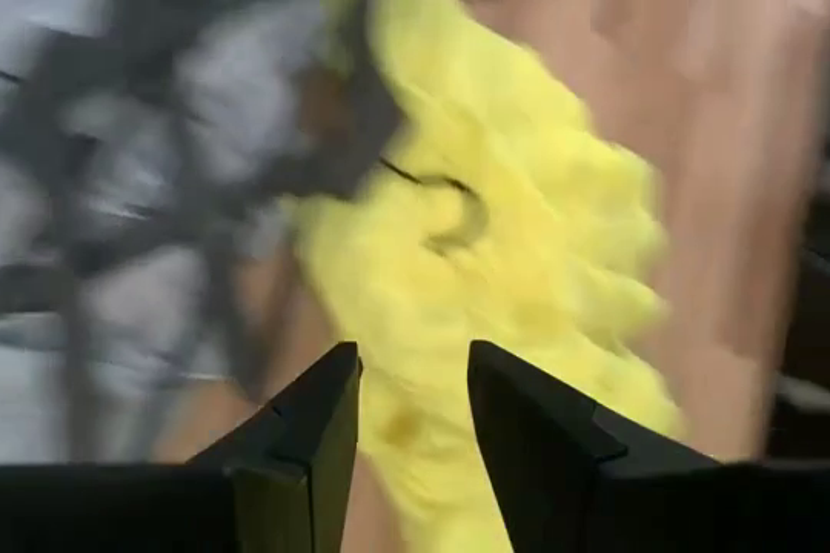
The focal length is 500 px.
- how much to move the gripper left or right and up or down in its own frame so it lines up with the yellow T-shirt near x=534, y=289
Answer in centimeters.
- Right: 10.1 centimeters, then down: 6.7 centimeters
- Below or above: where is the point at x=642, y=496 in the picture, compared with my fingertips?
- Below
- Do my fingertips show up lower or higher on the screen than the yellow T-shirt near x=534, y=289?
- Lower
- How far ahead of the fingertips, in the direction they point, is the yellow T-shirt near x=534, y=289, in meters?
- 0.227 meters
